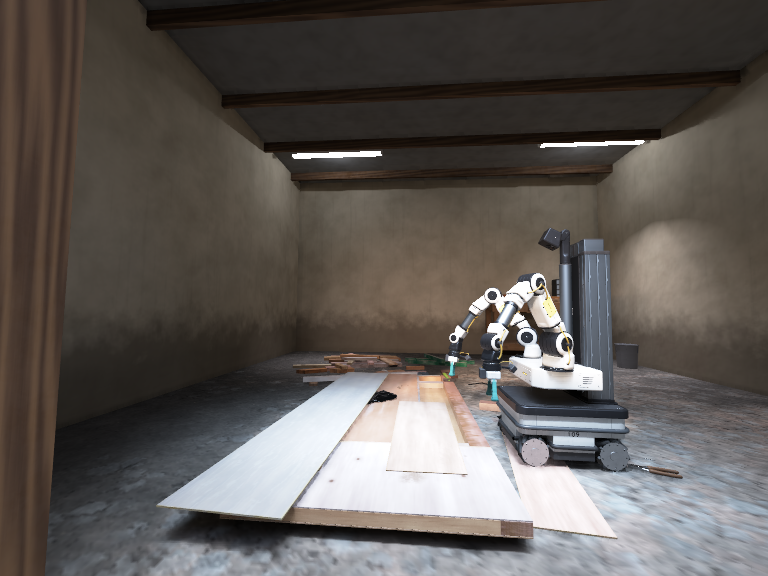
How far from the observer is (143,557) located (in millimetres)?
865

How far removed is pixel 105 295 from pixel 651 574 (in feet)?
8.893

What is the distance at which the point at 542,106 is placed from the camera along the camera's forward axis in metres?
3.407

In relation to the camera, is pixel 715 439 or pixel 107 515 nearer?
pixel 107 515

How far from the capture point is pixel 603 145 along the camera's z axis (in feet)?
13.736

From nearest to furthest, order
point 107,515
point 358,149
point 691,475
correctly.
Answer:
point 107,515
point 691,475
point 358,149

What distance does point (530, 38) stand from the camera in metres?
2.564

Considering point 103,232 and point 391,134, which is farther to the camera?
point 391,134

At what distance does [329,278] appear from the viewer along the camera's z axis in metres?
5.381

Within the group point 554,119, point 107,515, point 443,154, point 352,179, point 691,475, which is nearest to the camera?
point 107,515

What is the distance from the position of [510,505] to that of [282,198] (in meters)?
4.631

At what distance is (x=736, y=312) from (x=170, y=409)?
14.635ft

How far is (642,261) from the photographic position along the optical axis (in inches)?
160.97

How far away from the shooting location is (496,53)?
8.908ft

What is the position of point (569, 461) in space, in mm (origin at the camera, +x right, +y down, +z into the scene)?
(793, 741, 1449)

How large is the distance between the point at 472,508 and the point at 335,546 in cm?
38.7

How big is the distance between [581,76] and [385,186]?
117.43 inches

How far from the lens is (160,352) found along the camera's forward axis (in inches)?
98.10

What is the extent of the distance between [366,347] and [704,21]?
4.742m

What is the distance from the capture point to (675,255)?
357.3 cm

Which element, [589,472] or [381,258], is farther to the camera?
[381,258]

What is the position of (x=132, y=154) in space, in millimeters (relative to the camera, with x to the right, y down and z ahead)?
(-1660, -881, 2238)

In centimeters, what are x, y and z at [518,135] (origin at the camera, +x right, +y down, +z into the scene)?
(155.6, -176.5, 392.3)
